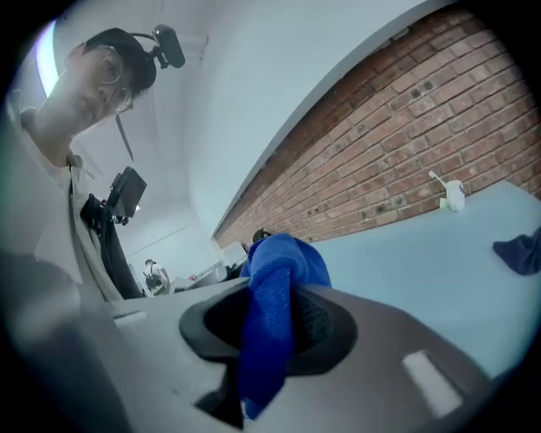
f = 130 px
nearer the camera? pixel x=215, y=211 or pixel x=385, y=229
Pixel x=385, y=229.

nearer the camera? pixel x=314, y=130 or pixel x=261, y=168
Pixel x=314, y=130.

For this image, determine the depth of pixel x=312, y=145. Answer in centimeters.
62.2 centimetres.

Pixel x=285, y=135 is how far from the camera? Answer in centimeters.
65.7 centimetres.

